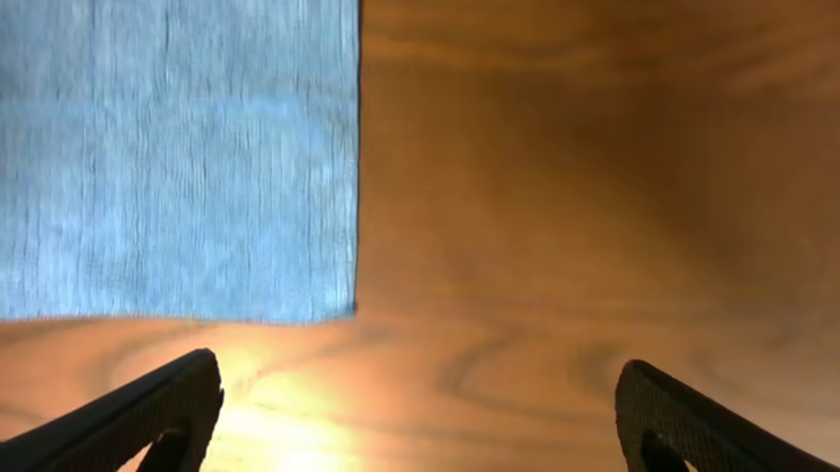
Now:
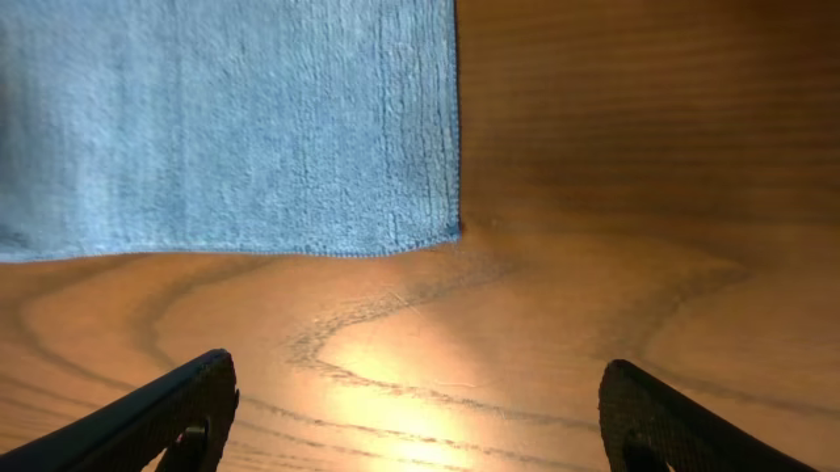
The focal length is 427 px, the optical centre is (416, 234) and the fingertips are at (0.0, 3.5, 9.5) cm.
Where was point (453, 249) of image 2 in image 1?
[349, 323]
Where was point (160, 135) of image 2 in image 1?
[128, 225]
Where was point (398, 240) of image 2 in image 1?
[314, 313]
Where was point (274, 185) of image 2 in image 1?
[224, 271]
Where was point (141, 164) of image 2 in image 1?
[107, 246]
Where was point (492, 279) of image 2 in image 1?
[375, 343]
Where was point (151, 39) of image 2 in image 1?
[125, 151]
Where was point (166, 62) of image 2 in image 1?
[137, 170]
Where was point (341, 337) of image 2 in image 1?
[267, 381]
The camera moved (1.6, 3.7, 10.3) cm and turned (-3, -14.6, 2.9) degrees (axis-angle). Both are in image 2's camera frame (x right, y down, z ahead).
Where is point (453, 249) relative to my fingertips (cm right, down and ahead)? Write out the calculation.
Same point in image 1: (349, 323)
Lens distortion: small
Without the rotation = (349, 323) rotated by (3, 14.6, -2.9) degrees = (463, 300)
Disparity in y = 300 - 249 = 51 px
Pixels from centre = 300 - 234 = 66 px
Depth = (focal length * move down - pixels from centre * move ahead) / disparity = (427 * 3.7 - 66 * 10.3) / 51 = (1579.9 - 679.8) / 51 = 900.1 / 51 = 17.6 cm
Right of the camera = (x - centre x) * depth / focal length = (453 - 416) * 17.6 / 427 = 1.5 cm
Down from the camera = (y - centre y) * depth / focal length = (249 - 234) * 17.6 / 427 = 0.6 cm
From the fingertips = (right, down, depth) - fingertips = (1.5, 0.6, 17.6) - (0.0, 3.5, 9.5) = (1.5, -2.9, 8.1) cm
Between the fingers? no
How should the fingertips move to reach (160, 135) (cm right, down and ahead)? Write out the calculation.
Same point in image 1: (128, 225)
Lens distortion: small
Without the rotation = (128, 225) rotated by (3, 14.6, -2.9) degrees = (265, 215)
Disparity in x = 265 - 160 = 105 px
Pixels from centre = 265 - 416 = -151 px
Depth = (focal length * move right - pixels from centre * move ahead) / disparity = (427 * 1.6 - (-151) * 10.3) / 105 = (683.2 - (-1555.3)) / 105 = 2238.5 / 105 = 21.3 cm
Right of the camera = (x - centre x) * depth / focal length = (160 - 416) * 21.3 / 427 = -12.8 cm
Down from the camera = (y - centre y) * depth / focal length = (135 - 234) * 21.3 / 427 = -4.9 cm
From the fingertips = (right, down, depth) - fingertips = (-12.8, -4.9, 21.3) - (0.0, 3.5, 9.5) = (-12.8, -8.4, 11.8) cm
Between the fingers? no
